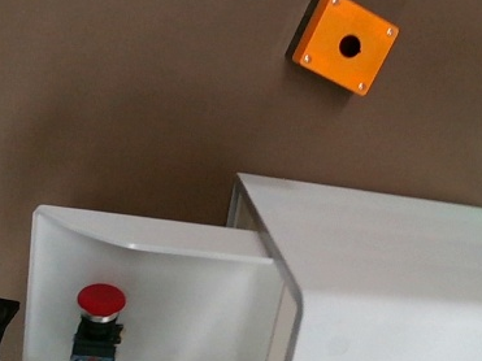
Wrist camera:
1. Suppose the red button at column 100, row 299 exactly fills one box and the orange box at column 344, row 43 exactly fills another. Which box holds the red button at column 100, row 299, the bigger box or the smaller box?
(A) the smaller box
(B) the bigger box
(A) the smaller box
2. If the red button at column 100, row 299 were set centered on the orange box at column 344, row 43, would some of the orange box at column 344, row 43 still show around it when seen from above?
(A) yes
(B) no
(A) yes
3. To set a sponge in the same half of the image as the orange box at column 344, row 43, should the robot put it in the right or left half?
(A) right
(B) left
(A) right
